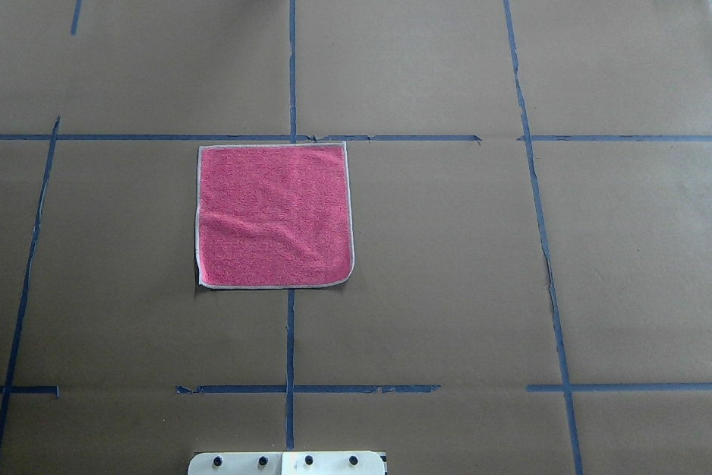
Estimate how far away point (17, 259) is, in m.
0.819
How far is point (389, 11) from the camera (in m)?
0.989
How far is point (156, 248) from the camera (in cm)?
82.7
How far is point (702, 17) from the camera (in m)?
0.989
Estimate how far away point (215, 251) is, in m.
0.822
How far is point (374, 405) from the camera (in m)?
0.751
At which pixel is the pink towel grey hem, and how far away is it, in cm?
(269, 216), 84.6 cm
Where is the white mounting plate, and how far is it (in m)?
(334, 463), 0.710 m
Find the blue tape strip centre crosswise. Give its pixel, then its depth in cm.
(33, 137), 89.5 cm
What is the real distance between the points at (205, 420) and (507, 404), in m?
0.427
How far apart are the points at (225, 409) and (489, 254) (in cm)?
45.8
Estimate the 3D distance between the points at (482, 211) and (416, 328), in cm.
22.1
